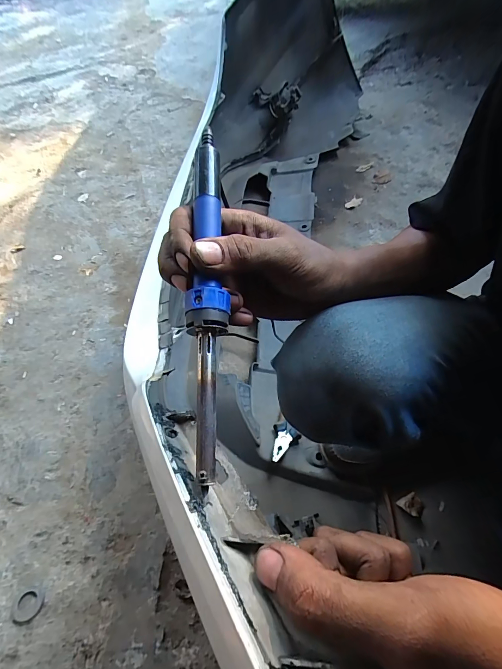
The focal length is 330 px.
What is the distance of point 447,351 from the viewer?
27.1 cm

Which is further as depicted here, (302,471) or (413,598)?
(302,471)

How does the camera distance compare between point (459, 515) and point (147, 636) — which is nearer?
point (147, 636)

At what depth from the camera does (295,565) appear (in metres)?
0.140

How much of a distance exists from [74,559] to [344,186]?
112.4 centimetres

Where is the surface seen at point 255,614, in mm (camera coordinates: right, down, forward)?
(2, 118, 140)

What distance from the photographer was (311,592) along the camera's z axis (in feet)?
0.422

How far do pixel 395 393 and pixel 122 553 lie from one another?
1.738 feet

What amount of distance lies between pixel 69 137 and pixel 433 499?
67.87 inches

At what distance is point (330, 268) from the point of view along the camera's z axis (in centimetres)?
24.4

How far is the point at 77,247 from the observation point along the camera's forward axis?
3.240 ft

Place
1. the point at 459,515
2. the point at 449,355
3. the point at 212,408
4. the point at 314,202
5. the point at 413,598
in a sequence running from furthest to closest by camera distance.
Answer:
1. the point at 314,202
2. the point at 459,515
3. the point at 449,355
4. the point at 212,408
5. the point at 413,598

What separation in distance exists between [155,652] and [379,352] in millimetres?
538

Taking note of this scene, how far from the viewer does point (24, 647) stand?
1.594 feet

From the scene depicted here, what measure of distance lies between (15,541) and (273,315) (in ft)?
2.032

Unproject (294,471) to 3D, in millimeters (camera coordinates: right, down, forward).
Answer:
(78, 243, 592)

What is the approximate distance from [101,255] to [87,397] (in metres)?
0.444

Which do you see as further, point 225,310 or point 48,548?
point 48,548

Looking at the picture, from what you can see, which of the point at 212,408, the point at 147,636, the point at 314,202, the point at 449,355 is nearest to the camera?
the point at 212,408

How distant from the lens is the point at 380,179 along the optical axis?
1037 mm

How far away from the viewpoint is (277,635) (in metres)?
0.138

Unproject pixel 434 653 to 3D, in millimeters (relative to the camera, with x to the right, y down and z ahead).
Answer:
(61, 107, 112)

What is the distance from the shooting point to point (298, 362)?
253 millimetres
